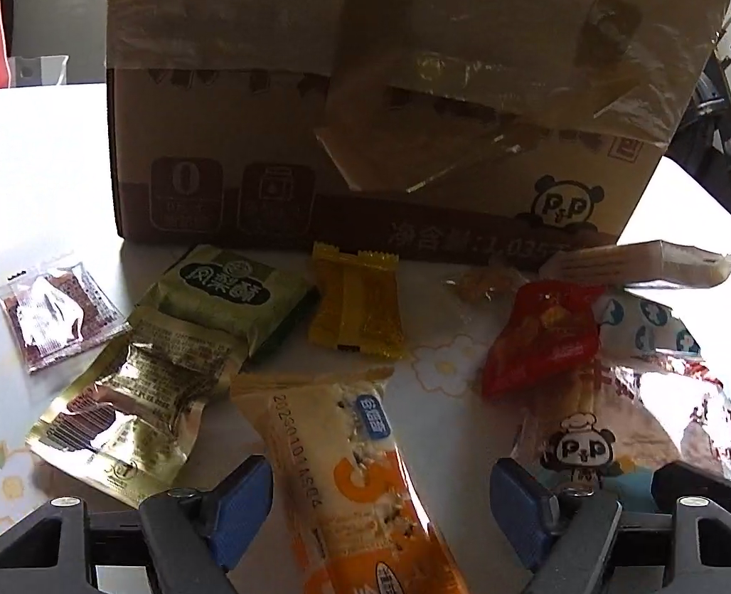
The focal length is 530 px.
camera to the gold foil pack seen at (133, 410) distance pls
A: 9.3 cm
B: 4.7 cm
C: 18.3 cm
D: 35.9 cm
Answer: C
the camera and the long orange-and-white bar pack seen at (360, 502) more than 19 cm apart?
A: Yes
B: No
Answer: B
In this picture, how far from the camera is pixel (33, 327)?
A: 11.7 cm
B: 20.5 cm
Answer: B
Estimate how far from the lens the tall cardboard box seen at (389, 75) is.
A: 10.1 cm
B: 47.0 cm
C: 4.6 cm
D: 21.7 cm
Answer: D
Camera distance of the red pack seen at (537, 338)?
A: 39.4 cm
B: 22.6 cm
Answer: B
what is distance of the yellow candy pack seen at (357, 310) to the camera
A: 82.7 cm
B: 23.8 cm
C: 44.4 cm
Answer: B
